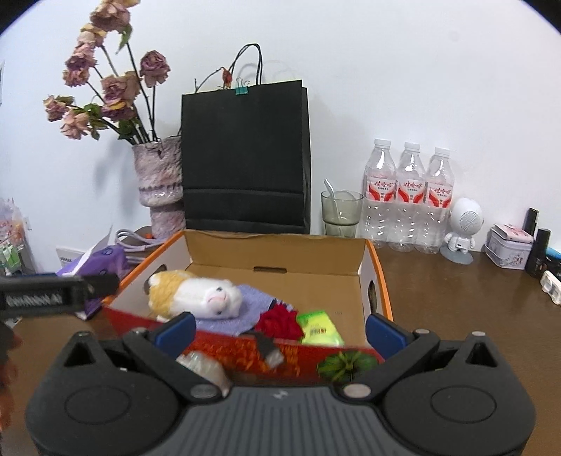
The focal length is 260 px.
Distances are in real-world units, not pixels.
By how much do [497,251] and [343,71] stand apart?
514 millimetres

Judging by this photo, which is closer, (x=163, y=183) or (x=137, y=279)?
(x=137, y=279)

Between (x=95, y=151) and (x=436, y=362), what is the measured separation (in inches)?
37.63

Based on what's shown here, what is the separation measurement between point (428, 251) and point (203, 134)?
20.52 inches

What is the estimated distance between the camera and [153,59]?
33.0 centimetres

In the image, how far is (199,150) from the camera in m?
0.459

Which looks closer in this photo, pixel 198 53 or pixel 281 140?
pixel 281 140

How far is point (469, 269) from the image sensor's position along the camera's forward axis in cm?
43.6

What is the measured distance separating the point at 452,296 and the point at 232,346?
0.361 metres

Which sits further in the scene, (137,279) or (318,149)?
(318,149)

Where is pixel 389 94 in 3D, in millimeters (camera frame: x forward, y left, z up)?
(418, -214, 317)

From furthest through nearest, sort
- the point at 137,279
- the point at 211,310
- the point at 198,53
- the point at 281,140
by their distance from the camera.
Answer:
1. the point at 198,53
2. the point at 281,140
3. the point at 137,279
4. the point at 211,310

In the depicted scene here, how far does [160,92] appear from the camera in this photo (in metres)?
0.516

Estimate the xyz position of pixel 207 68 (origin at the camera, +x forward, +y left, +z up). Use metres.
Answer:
(0.470, 0.172, 0.423)

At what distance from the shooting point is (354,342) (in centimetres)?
30.2

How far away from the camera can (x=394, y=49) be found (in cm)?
36.6

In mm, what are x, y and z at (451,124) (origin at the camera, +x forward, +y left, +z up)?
(406, -352, 267)

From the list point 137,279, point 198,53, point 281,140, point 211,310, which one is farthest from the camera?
point 198,53

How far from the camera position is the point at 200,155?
0.462 metres

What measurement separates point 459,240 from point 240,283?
0.453m

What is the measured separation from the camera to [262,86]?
0.388 metres

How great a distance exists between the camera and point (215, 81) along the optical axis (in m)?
0.474

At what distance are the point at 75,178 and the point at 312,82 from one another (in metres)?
0.880
